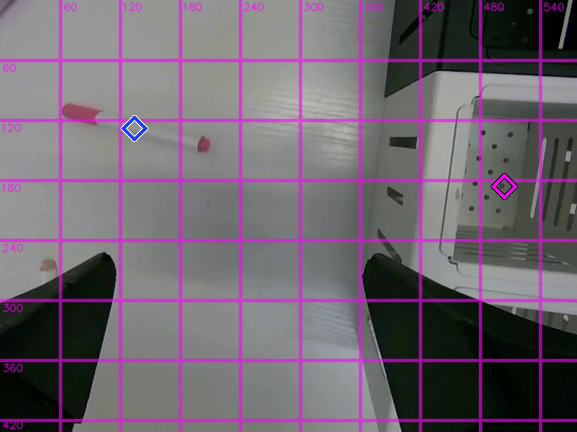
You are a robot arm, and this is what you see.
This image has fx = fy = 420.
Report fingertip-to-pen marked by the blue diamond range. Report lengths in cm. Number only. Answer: 21.6
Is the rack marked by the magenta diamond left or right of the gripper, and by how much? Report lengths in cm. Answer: 17.9 right
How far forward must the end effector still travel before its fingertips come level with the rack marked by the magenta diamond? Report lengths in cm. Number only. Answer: 10.8
